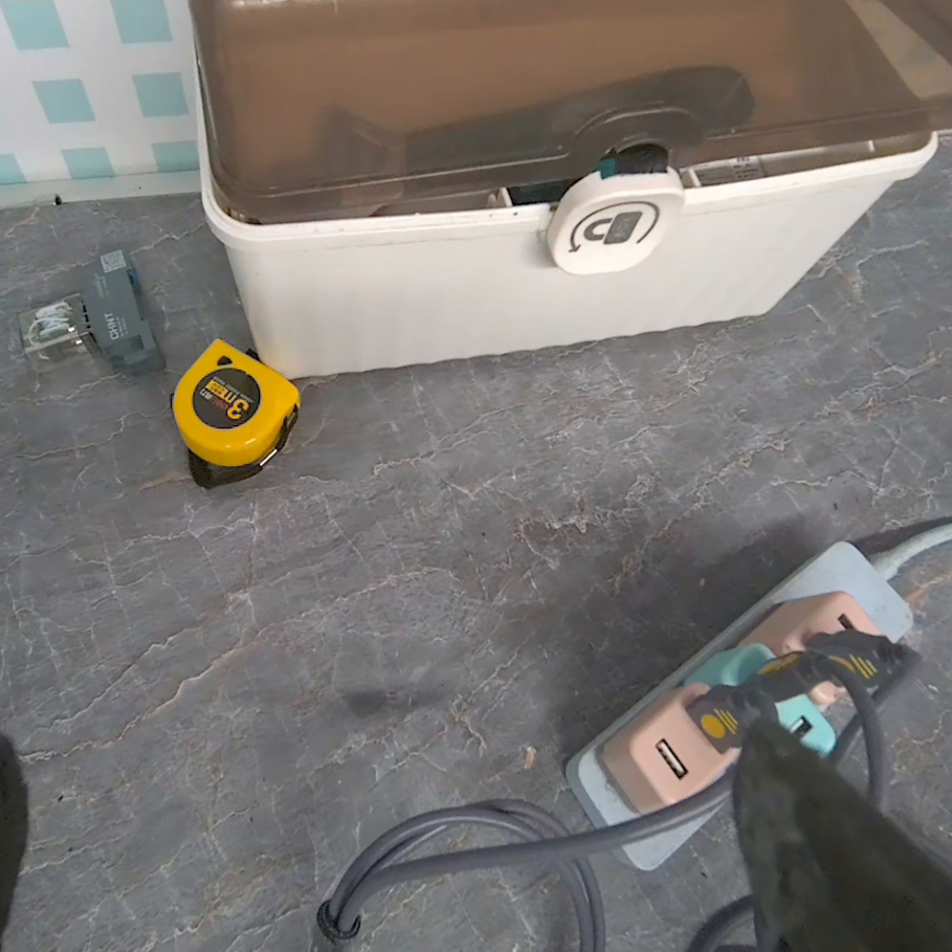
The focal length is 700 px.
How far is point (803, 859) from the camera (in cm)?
8.0
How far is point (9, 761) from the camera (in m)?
0.093
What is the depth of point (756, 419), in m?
0.399
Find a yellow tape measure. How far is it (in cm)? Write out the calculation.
Position in the image: (231, 396)
Edge pixels: (192, 473), (263, 364)
Size in the image = √((263 − 192)² + (473 − 364)²) = 130 px
Actual size ≈ 6.5 cm
Distance = focal length × actual size / size in the image = 700 × 6.5 / 130 = 35.0 cm
